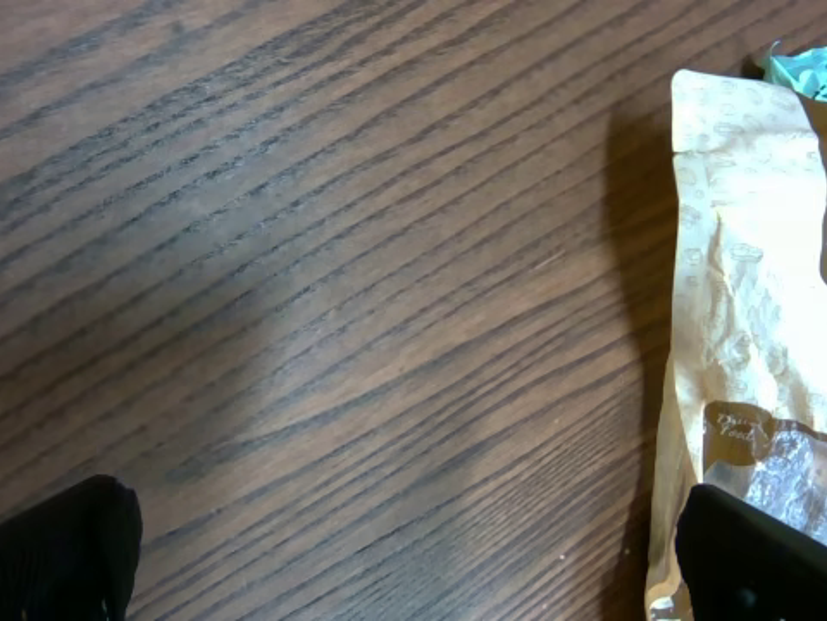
Is the tan PanTree snack bag near (x=810, y=302) right of the gripper or left of it?
[A] left
[B] right
Answer: [B]
Forward distance along the gripper's pointing direction, fingertips to the tan PanTree snack bag near (x=810, y=302)?
[A] 2.9 in
[B] 13.2 in
[C] 6.2 in
[D] 1.4 in
Answer: [A]
